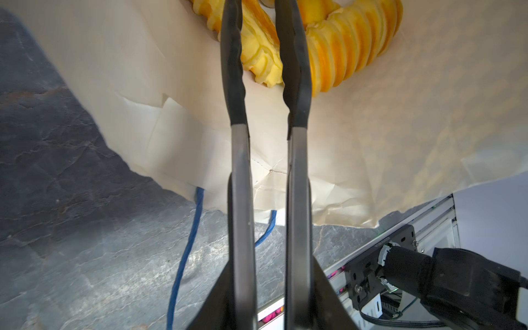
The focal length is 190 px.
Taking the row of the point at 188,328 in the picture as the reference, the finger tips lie above it.
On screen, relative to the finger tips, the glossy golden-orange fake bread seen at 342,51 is higher.
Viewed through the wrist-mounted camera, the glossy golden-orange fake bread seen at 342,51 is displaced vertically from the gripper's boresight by 9.7 centimeters up.
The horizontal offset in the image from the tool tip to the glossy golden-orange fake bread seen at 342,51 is 7.8 centimeters right.
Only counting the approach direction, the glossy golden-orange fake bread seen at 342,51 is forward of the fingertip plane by 15.0 centimeters.
